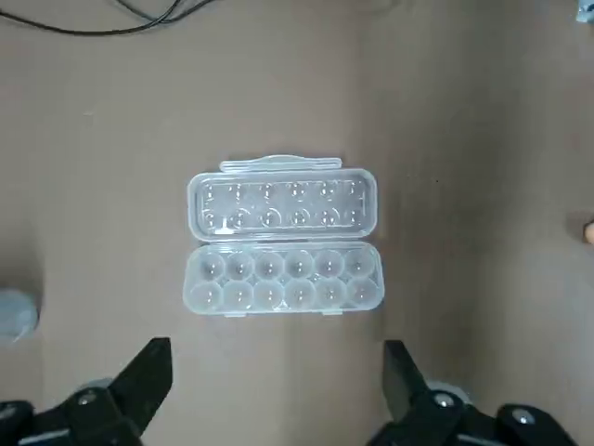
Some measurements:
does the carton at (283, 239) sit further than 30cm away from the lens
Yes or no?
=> yes
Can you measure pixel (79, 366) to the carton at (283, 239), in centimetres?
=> 41.8cm
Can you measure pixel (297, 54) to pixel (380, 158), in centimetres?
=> 21.5cm
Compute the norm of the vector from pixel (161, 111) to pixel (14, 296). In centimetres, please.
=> 39.0cm
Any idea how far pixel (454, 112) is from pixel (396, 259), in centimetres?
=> 25.7cm
